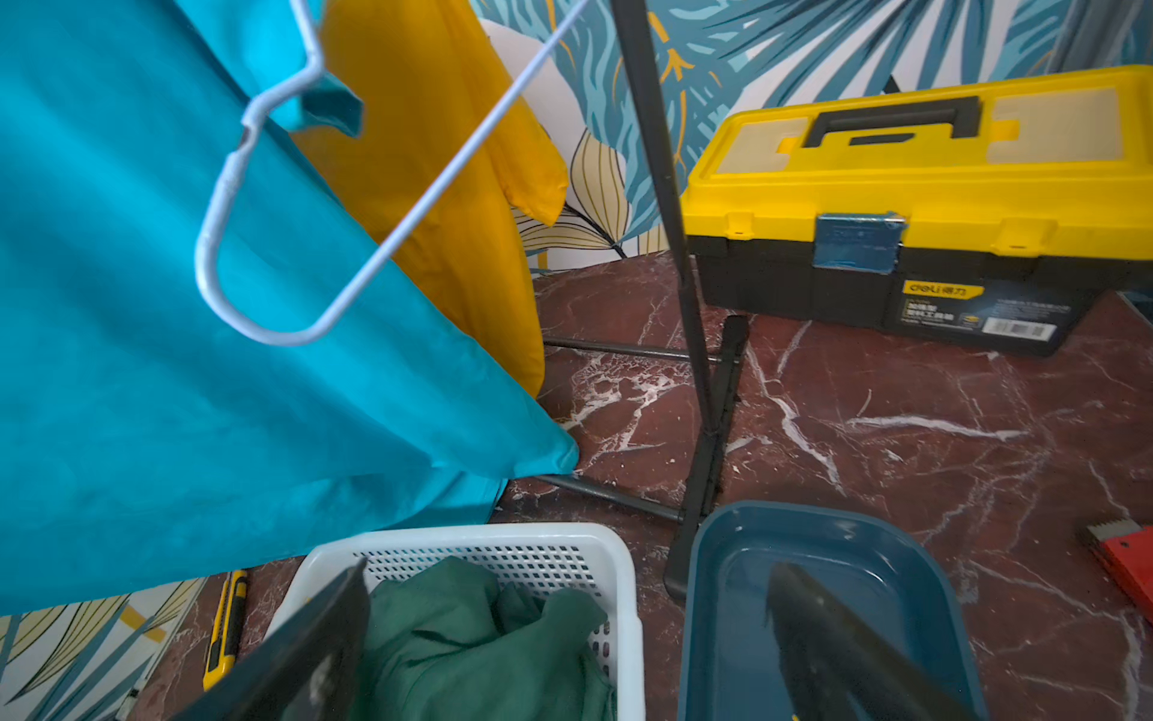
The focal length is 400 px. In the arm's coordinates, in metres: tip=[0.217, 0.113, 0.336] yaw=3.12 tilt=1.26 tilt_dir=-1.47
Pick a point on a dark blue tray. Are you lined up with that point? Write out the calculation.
Dark blue tray: at (862, 557)
Where the gripper would land, going straight down: below the picture
Error right in the picture: about 0.140 m
Error up in the picture: about 0.090 m
Picture right, in the arm's axes = (cos(yaw), sin(yaw)) = (cos(3.12), sin(3.12)) = (-1.000, 0.022)
Picture up, in the arm's axes = (-sin(yaw), cos(yaw)) = (-0.022, -1.000)
Move = error right * picture right + error up * picture up = 0.140 * (-1.000, 0.022) + 0.090 * (-0.022, -1.000) = (-0.142, -0.087) m
New position = tip + move = (0.217, 0.113) + (-0.142, -0.087) = (0.075, 0.026) m
Distance to move = sqrt((-0.142)^2 + (-0.087)^2) = 0.167 m
Lined up (within 0.02 m)? 0.167 >= 0.02, so no
